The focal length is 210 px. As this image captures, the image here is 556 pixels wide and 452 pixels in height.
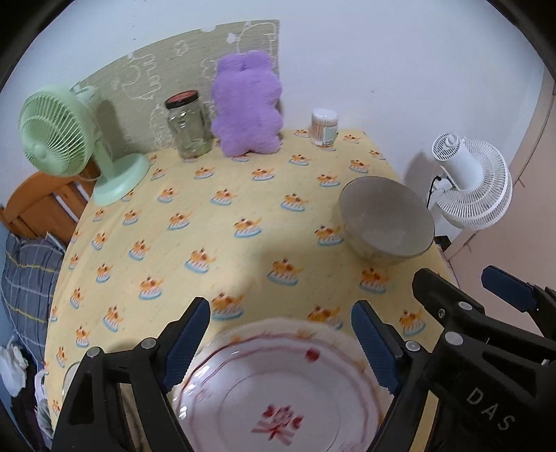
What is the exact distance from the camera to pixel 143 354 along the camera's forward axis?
62mm

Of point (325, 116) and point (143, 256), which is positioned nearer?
point (143, 256)

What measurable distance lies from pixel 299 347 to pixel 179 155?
44.2 cm

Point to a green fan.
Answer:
(63, 139)

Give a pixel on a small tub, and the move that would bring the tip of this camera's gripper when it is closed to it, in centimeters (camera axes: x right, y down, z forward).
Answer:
(325, 127), offset (9.1, -26.8, 25.2)

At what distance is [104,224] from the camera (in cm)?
31.8

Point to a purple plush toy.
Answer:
(248,104)

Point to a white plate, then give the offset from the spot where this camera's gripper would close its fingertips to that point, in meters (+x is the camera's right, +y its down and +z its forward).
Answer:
(278,393), offset (-0.002, 0.106, 0.034)

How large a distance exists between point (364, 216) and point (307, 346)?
0.183m

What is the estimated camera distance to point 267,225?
30.5 centimetres

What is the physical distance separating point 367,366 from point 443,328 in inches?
5.84

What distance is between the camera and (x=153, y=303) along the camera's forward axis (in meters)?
0.239

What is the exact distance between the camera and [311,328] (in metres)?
0.184

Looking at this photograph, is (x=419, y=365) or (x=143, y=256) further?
(x=143, y=256)

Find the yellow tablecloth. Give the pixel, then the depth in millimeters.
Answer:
(226, 209), 324 millimeters

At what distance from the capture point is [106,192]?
0.346 metres

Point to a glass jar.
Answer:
(189, 125)

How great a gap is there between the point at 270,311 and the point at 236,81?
0.383 meters

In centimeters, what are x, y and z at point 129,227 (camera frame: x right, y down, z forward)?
(-27.0, -2.7, 31.2)

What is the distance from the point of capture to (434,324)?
0.212 metres

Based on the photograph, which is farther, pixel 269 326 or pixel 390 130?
pixel 390 130

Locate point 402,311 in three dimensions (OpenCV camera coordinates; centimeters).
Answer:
(15.4, 8.6, 22.8)

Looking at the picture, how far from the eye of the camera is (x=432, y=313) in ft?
0.271
